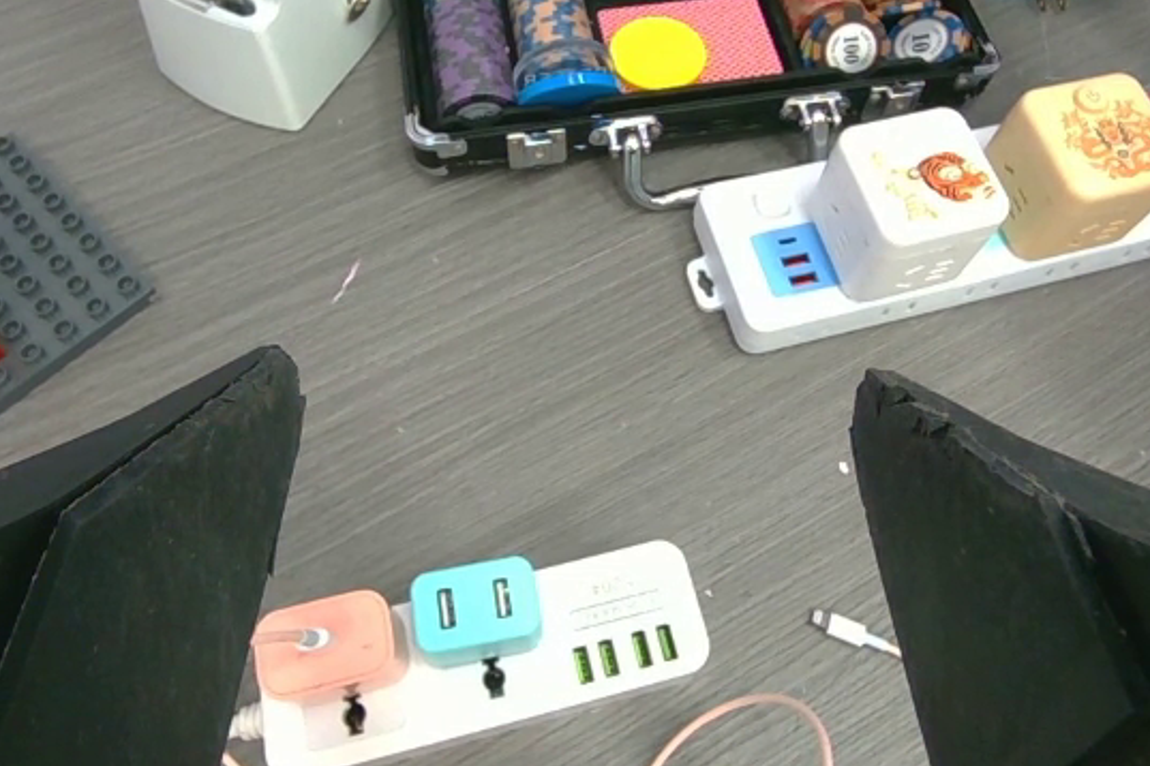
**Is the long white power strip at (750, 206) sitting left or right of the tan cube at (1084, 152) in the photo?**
Left

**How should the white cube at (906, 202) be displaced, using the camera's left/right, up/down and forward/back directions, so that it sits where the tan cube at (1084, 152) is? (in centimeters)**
Right 7.7 centimeters, up 2.1 centimeters, forward 1.4 centimeters

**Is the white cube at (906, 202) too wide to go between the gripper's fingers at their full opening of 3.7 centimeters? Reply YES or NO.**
YES

